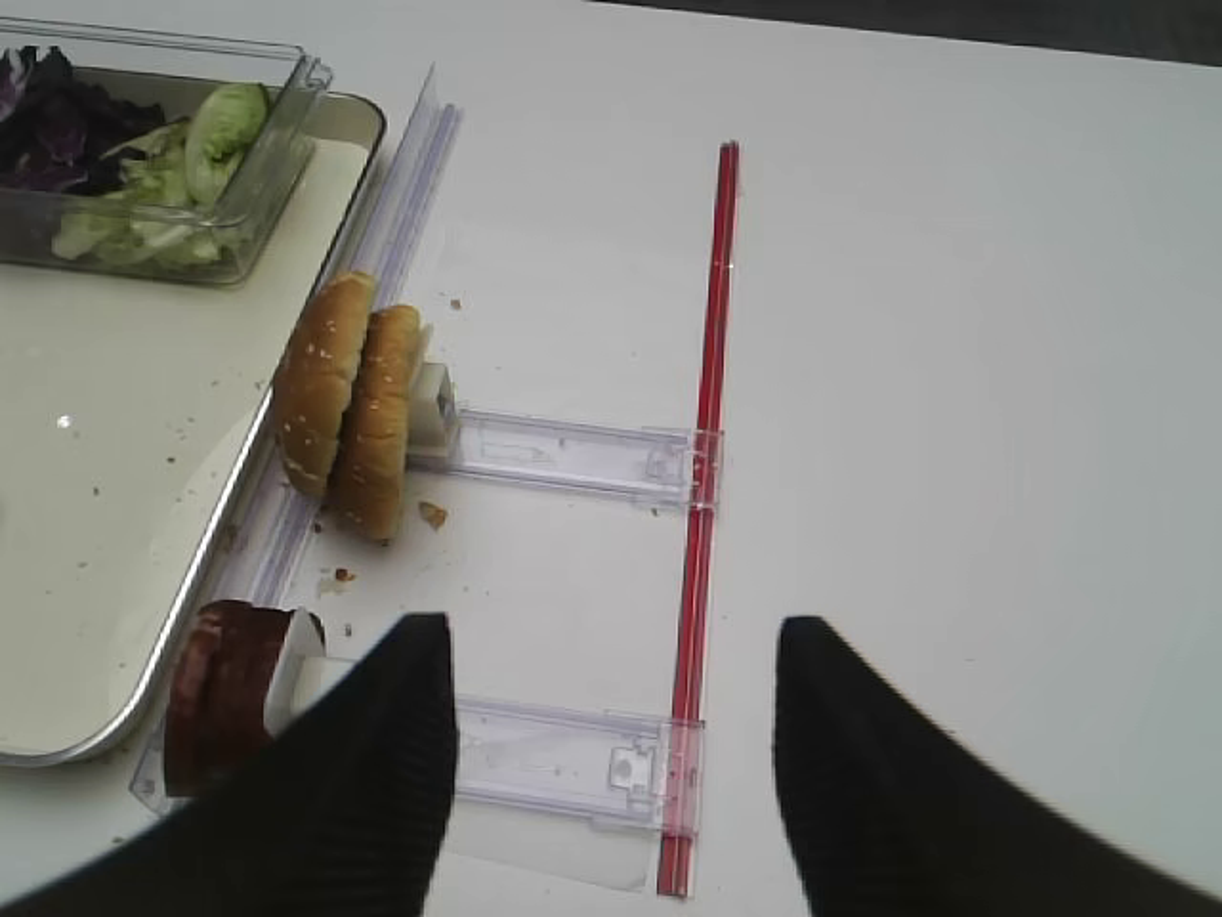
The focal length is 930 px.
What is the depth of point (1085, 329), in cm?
46.4
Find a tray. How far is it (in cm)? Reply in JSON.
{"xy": [115, 725], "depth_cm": 31.3}
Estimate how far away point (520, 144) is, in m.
0.530
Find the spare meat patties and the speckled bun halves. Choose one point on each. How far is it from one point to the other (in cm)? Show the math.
Spare meat patties: pixel (220, 692), depth ≈ 28.2 cm
Speckled bun halves: pixel (361, 404), depth ≈ 32.5 cm
Gap in the image plane ≈ 9.3 cm
Depth gap = 32.5 - 28.2 = 4.3 cm
Straight-line distance = √(gap in the image plane² + depth gap²) = √(9.3² + 4.3²) = 10.2 cm
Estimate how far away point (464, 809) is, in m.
0.317
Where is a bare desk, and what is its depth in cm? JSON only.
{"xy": [955, 383], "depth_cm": 43.9}
